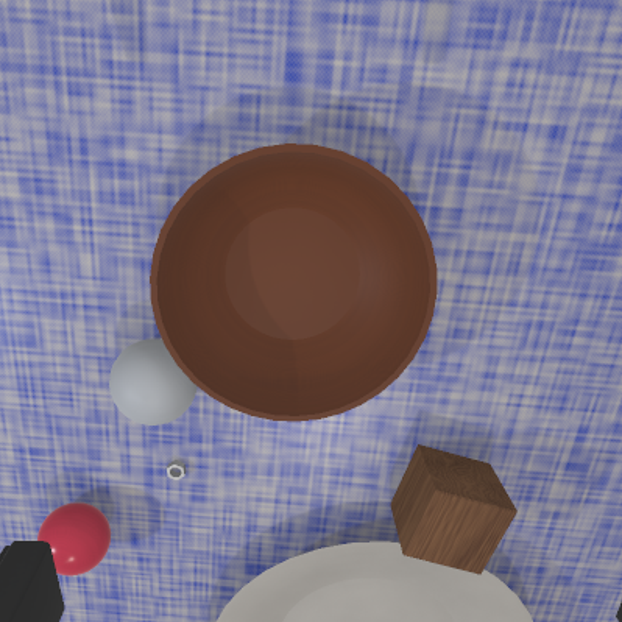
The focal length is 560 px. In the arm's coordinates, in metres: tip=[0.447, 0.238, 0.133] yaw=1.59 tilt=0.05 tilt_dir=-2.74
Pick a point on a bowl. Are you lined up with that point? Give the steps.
Bowl: at (293, 282)
Where the gripper would land: (309, 294)
Gap right in the picture ≈ -0.008 m
Gap up in the picture ≈ 0.005 m
Picture right, in the arm's axes = (cos(yaw), sin(yaw)) = (cos(1.59), sin(1.59)) = (-0.019, 1.000)
Picture up, in the arm's axes = (-sin(yaw), cos(yaw)) = (-1.000, -0.019)
Move = gap right × picture right + gap up × picture up = -0.008 × (-0.019, 1.000) + 0.005 × (-1.000, -0.019) = (-0.005, -0.008) m
Goal = tip + move = (0.447, 0.238) + (-0.005, -0.008) = (0.442, 0.230) m
Distance to move = √((-0.005)² + (-0.008)²) = 0.009 m
Lined up (within 0.02 m)? 0.009 < 0.02, so yes
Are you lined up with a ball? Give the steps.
Ball: at (150, 384)
Where the gripper would land: (309, 294)
Gap right in the picture ≈ -0.073 m
Gap up in the picture ≈ -0.033 m
Picture right, in the arm's axes = (cos(yaw), sin(yaw)) = (cos(1.59), sin(1.59)) = (-0.019, 1.000)
Picture up, in the arm's axes = (-sin(yaw), cos(yaw)) = (-1.000, -0.019)
Move = gap right × picture right + gap up × picture up = -0.073 × (-0.019, 1.000) + (-0.033) × (-1.000, -0.019) = (0.034, -0.072) m
Goal = tip + move = (0.447, 0.238) + (0.034, -0.072) = (0.481, 0.166) m
Distance to move = √(0.034² + (-0.072)²) = 0.080 m
Lined up (within 0.02 m)? 0.080 ≥ 0.02, so no
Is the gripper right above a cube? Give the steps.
Cube: at (451, 510)
Where the gripper would land: (309, 294)
Gap right in the picture ≈ 0.070 m
Gap up in the picture ≈ -0.097 m
Picture right, in the arm's axes = (cos(yaw), sin(yaw)) = (cos(1.59), sin(1.59)) = (-0.019, 1.000)
Picture up, in the arm's axes = (-sin(yaw), cos(yaw)) = (-1.000, -0.019)
Move = gap right × picture right + gap up × picture up = 0.070 × (-0.019, 1.000) + (-0.097) × (-1.000, -0.019) = (0.096, 0.072) m
Goal = tip + move = (0.447, 0.238) + (0.096, 0.072) = (0.543, 0.310) m
Distance to move = √(0.096² + 0.072²) = 0.120 m
Lined up (within 0.02 m)? 0.120 ≥ 0.02, so no
